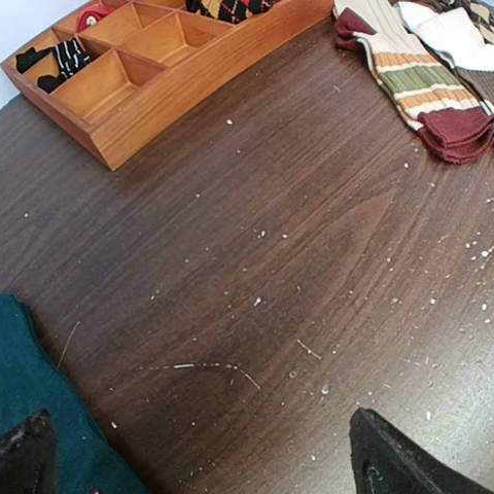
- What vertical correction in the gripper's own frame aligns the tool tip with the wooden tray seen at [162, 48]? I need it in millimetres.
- up: 153 mm
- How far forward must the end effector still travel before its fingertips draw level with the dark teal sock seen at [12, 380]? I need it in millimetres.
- approximately 91 mm
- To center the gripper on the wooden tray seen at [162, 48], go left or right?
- left
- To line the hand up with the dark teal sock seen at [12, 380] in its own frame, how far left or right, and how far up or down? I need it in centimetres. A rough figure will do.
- left: 14 cm; down: 8 cm
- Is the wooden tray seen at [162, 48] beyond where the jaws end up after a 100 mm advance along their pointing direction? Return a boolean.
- true
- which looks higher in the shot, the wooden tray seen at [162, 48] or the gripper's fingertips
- the wooden tray seen at [162, 48]
